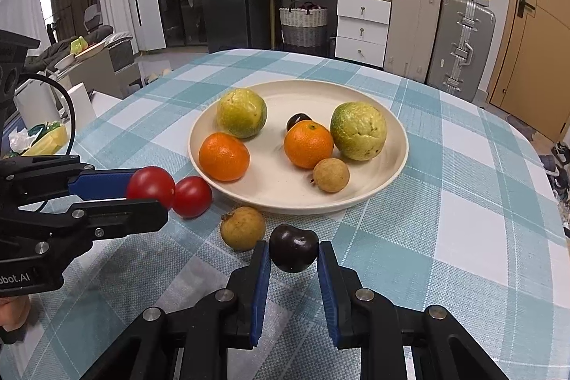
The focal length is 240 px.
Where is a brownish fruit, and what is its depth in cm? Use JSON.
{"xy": [242, 228], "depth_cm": 14.7}
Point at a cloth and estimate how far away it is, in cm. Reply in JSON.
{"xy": [192, 242], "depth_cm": 16.6}
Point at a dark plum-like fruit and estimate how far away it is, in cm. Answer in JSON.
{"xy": [294, 248], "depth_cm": 12.2}
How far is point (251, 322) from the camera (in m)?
0.068
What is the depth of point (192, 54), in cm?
212.7
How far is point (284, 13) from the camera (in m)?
1.489
